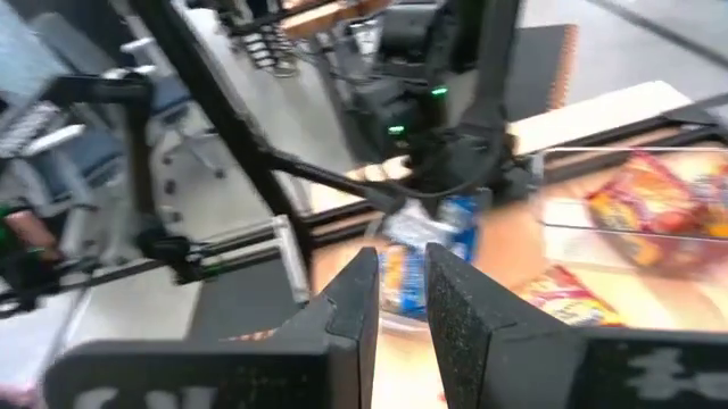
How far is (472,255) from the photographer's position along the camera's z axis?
50.6 cm

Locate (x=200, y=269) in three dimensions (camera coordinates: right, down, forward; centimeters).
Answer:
(-31.7, 13.0, 72.6)

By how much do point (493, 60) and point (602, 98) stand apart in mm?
397

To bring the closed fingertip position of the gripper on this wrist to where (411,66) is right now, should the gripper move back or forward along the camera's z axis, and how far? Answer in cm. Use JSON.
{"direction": "forward", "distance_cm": 25.8}

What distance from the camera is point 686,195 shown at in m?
0.449

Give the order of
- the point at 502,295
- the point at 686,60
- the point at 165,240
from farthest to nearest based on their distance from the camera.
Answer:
the point at 686,60 → the point at 165,240 → the point at 502,295

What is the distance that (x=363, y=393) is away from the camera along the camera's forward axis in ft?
0.227

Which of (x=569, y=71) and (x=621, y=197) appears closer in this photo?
(x=621, y=197)

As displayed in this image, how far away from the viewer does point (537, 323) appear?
0.200ft

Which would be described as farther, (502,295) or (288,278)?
(288,278)

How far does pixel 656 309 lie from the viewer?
1.532ft

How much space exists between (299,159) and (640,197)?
482 millimetres

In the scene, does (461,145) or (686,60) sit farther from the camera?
(686,60)

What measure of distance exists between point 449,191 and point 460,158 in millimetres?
40

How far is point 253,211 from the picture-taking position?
2.164 meters

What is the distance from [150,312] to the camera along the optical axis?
5.987ft

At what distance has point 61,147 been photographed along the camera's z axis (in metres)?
1.879

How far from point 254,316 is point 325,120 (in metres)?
1.946

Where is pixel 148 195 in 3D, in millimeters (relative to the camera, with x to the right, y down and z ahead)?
(-374, -14, 646)

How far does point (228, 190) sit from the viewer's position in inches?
94.27

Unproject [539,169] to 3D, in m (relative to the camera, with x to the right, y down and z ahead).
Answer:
(0.320, -0.061, 0.663)

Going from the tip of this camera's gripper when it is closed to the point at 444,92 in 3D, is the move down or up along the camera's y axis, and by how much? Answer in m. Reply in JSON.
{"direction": "up", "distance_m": 0.135}

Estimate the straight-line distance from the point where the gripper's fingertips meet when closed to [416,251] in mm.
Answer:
414

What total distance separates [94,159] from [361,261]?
2541mm

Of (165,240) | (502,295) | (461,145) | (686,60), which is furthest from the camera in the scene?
(686,60)

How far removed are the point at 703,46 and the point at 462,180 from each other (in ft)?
7.873

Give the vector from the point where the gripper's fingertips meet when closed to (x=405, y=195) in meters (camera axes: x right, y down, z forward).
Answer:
(0.040, -0.028, 0.324)
